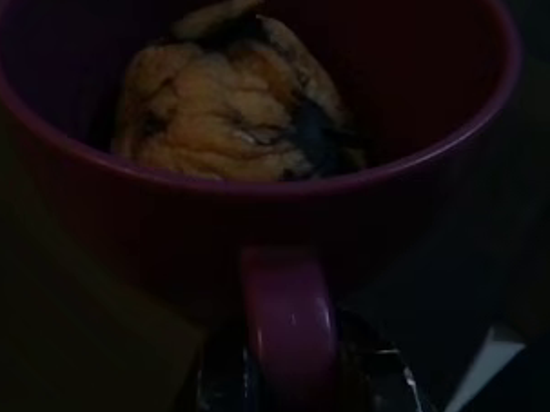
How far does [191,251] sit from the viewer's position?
0.103 meters

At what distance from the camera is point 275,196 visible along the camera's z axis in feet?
0.307

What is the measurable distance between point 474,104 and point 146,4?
0.073m

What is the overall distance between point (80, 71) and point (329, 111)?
0.051 meters

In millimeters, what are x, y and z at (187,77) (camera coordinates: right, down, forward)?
(-17, -25, 142)

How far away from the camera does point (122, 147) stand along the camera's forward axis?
5.67 inches

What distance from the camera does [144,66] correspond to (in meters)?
0.151

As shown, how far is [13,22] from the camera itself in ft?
0.415

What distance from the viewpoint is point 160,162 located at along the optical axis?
134mm

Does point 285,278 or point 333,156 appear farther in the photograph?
point 333,156

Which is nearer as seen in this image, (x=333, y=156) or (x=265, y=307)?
(x=265, y=307)

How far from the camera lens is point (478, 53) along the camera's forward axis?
0.433ft

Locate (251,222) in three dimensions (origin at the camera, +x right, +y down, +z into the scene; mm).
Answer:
(-3, 2, 97)

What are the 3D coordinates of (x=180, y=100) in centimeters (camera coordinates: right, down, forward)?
(-1.8, -2.0, 14.0)

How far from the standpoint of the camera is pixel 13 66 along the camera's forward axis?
0.405ft

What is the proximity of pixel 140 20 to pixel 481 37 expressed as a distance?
71mm

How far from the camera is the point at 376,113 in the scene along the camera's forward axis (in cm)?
16.2

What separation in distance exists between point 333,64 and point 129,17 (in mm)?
45

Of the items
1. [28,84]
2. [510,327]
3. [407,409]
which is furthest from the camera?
[510,327]

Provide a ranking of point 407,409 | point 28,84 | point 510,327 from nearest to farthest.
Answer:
point 407,409 < point 28,84 < point 510,327

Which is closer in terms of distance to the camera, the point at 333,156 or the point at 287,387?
the point at 287,387

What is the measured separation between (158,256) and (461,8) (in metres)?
0.074
